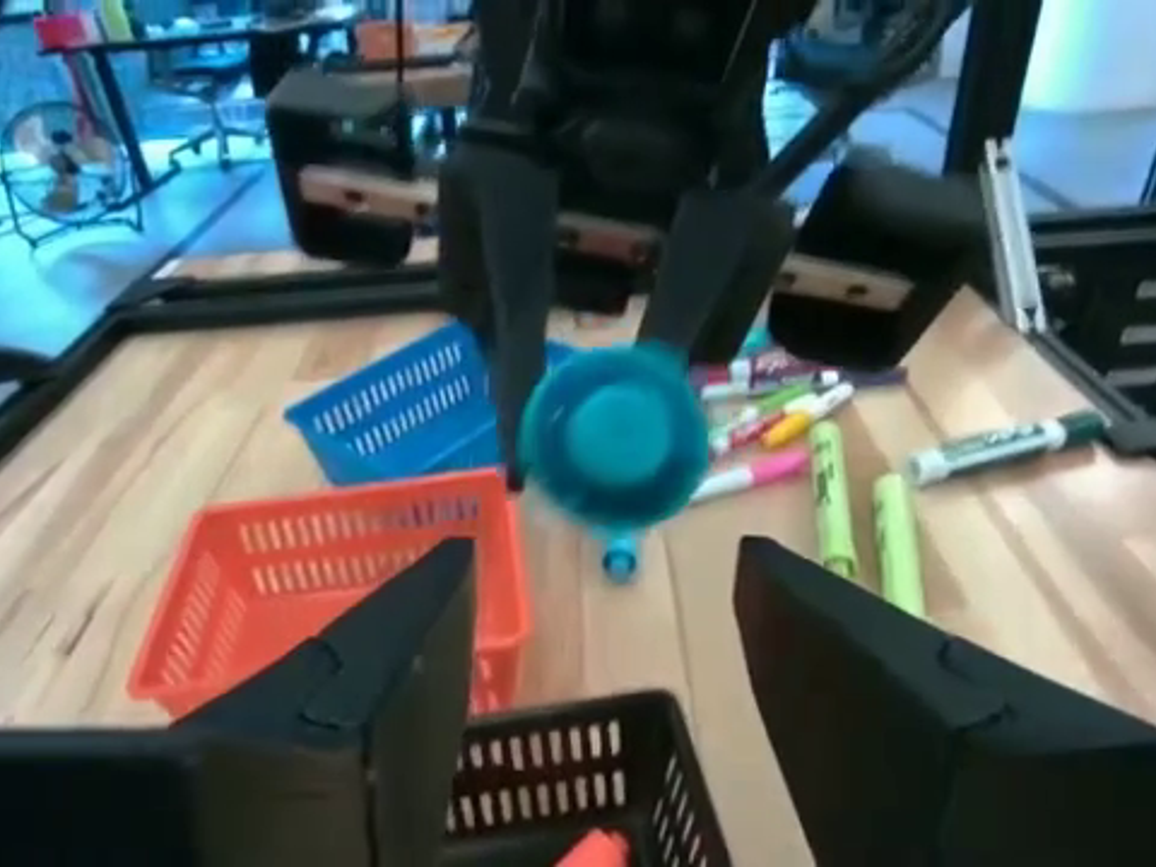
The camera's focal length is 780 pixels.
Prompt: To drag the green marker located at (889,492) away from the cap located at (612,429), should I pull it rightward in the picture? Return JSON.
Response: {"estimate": "yes"}

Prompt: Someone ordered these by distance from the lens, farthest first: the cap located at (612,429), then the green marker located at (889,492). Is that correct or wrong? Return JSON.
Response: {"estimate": "wrong"}

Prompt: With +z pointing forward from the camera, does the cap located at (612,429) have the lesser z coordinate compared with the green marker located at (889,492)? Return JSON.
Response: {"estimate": "yes"}

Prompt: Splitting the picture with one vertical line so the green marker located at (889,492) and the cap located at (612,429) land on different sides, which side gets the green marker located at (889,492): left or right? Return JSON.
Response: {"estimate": "right"}

